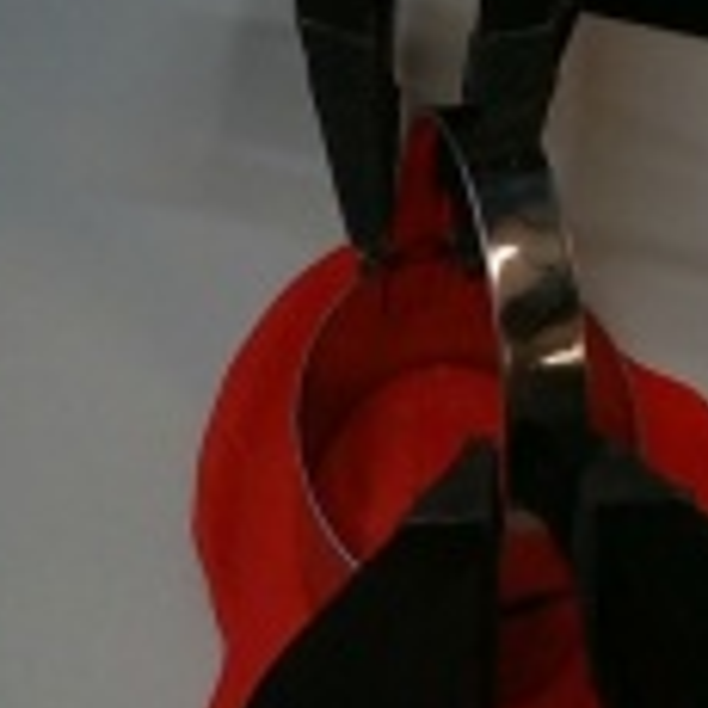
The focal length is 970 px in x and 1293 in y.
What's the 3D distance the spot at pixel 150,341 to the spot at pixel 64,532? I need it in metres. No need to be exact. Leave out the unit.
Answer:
0.03
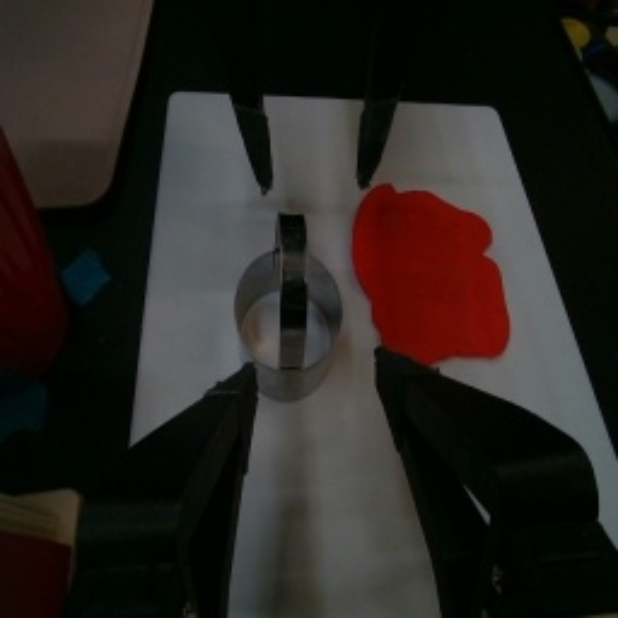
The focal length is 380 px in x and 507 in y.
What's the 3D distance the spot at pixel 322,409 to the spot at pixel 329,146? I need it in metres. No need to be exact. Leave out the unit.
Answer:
0.15
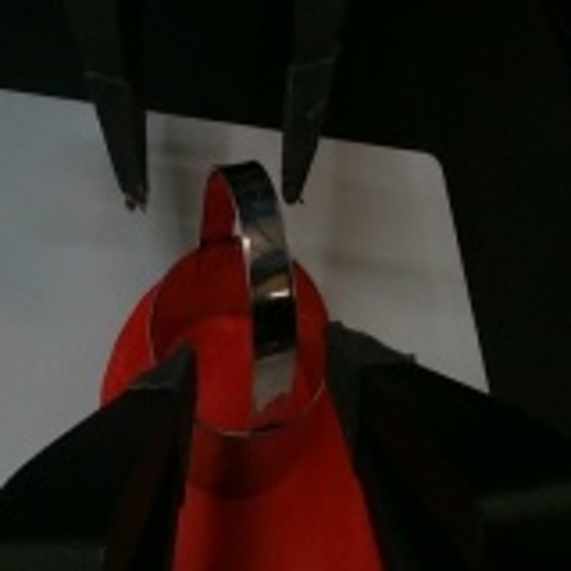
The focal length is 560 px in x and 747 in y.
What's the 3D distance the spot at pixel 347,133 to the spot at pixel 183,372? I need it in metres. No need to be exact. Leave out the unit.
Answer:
0.17
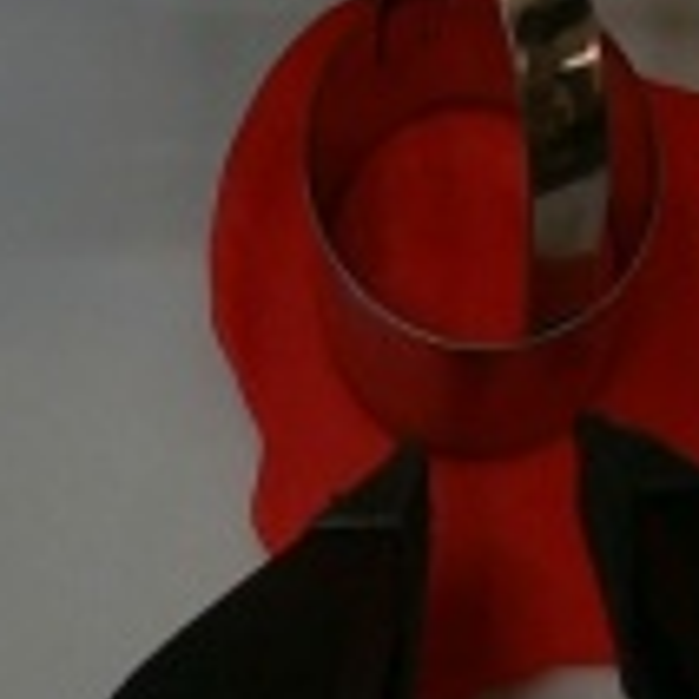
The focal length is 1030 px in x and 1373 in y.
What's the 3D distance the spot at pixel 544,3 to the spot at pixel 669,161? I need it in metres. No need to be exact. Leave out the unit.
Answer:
0.07
